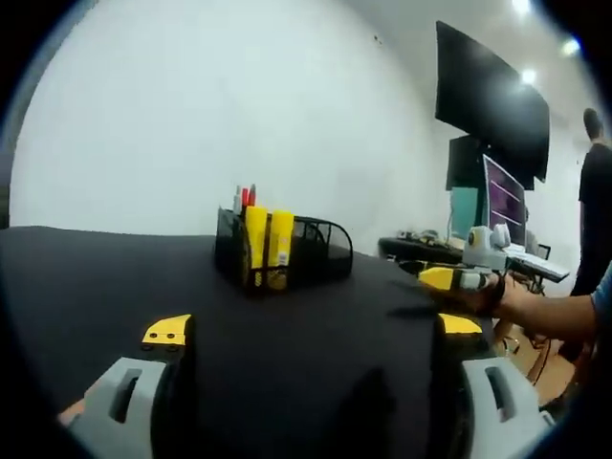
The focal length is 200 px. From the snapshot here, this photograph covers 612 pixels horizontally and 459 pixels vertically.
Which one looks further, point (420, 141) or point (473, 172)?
point (420, 141)

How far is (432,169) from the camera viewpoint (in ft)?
5.265

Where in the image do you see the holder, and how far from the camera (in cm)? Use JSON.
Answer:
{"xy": [314, 262], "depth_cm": 36.5}

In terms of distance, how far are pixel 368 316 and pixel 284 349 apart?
121mm

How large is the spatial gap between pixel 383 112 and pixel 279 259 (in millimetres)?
1204

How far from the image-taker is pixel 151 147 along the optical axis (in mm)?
395

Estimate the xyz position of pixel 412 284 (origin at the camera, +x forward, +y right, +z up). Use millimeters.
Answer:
(370, 213, -111)

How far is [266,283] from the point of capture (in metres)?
0.273

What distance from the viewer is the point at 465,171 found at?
80.7 centimetres

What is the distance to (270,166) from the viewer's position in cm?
68.0

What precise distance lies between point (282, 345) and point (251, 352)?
0.030 m

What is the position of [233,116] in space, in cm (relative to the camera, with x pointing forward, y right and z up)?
(54.4, -24.4, 36.9)

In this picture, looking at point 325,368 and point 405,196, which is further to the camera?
point 405,196

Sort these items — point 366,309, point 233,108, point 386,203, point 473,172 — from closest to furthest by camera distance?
point 366,309
point 233,108
point 473,172
point 386,203

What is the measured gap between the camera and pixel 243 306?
0.696 ft

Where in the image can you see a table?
[115, 286]

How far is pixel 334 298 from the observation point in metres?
0.274

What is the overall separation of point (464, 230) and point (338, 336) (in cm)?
97.7

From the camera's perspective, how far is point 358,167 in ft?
3.203

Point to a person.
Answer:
(596, 191)

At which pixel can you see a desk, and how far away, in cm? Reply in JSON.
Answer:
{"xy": [430, 251], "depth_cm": 104.2}
